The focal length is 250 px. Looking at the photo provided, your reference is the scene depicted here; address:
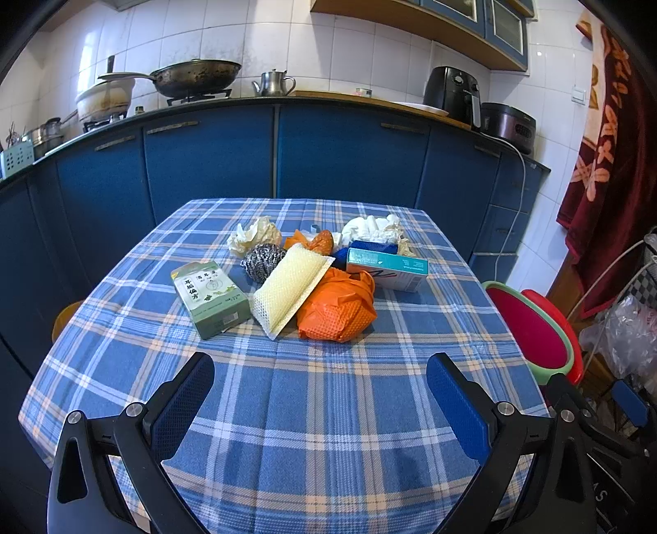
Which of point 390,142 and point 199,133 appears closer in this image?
point 199,133

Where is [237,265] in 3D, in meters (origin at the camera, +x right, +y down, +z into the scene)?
(-0.110, -0.019, 0.315)

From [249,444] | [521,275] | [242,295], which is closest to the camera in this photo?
[249,444]

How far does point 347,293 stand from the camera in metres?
0.221

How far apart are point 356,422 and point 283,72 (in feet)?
3.627

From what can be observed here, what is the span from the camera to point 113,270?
28.2 centimetres

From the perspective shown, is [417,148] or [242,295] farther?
[417,148]

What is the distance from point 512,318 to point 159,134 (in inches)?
38.73

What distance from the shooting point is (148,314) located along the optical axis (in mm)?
229

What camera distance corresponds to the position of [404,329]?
24.7cm

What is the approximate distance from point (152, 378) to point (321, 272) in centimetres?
18.3

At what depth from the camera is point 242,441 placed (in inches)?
5.72

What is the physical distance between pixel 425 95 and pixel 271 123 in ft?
2.504

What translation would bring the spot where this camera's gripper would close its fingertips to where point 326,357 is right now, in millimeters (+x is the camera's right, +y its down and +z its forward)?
(4, 32, 83)

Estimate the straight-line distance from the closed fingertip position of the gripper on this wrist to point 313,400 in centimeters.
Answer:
7.5

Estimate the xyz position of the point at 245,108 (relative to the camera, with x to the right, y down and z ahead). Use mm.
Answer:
(-198, -442, 520)

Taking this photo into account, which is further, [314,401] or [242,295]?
[242,295]

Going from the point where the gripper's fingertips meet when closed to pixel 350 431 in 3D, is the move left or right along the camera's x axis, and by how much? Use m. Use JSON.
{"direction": "right", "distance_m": 0.021}

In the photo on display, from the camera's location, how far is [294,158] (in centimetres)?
63.0

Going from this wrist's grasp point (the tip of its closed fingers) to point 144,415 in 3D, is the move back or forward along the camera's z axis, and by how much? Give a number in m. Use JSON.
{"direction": "back", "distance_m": 0.072}

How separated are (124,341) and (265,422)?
0.552 feet

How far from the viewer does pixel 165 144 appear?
0.513 meters

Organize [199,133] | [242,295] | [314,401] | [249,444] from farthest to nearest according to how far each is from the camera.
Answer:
[199,133], [242,295], [314,401], [249,444]

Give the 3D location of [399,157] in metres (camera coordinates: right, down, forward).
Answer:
(0.232, -0.375, 0.682)

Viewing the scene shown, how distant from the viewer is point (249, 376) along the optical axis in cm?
19.1

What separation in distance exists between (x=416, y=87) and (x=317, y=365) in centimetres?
137.0

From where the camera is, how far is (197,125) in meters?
0.511
